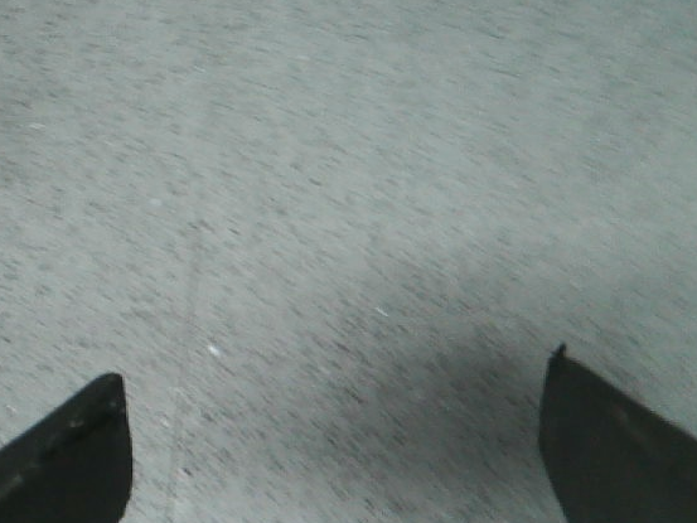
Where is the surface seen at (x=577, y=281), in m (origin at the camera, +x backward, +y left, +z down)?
(-0.317, -0.114, 0.010)

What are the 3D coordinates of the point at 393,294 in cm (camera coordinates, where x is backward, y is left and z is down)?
(-31.2, -2.3, 1.6)

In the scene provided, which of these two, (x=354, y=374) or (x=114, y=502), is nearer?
(x=114, y=502)

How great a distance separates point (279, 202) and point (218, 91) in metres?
0.077

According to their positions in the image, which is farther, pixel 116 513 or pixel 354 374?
pixel 354 374

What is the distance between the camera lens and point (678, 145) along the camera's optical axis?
0.344 m

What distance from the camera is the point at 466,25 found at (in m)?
0.366

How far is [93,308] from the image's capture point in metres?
0.304

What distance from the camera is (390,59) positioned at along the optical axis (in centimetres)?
35.7

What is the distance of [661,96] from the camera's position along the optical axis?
354mm

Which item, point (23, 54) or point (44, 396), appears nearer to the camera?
point (44, 396)

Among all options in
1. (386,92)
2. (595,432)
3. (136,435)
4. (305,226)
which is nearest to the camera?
(595,432)

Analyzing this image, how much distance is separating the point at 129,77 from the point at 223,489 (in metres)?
0.228

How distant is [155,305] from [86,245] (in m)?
0.050

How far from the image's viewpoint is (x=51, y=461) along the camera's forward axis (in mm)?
85

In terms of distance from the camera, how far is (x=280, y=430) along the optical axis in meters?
0.289

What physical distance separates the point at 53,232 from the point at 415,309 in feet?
0.620

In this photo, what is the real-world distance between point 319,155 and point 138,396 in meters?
0.153

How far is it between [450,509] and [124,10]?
1.063 feet

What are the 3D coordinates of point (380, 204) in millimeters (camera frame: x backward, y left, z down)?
(-327, -17, -30)

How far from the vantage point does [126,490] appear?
11.0 centimetres

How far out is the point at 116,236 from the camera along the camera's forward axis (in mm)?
316

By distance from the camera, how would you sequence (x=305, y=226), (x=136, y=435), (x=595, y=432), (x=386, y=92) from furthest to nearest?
(x=386, y=92), (x=305, y=226), (x=136, y=435), (x=595, y=432)
